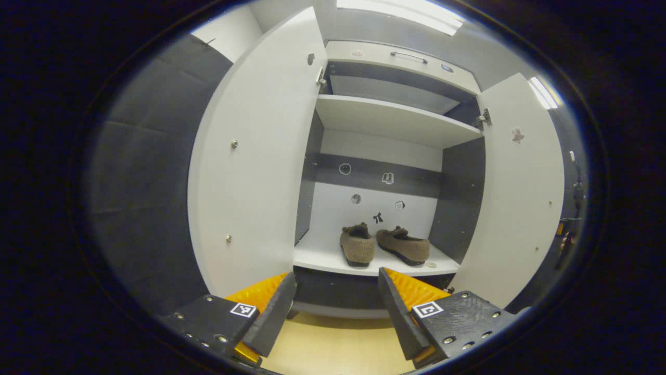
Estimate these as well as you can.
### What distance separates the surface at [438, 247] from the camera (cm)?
It's 42.8 centimetres away.

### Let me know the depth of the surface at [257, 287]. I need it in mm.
Its depth is about 95 millimetres.

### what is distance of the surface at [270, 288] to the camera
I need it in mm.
It's 98 millimetres away.

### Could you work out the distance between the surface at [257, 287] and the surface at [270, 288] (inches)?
~0.4 inches

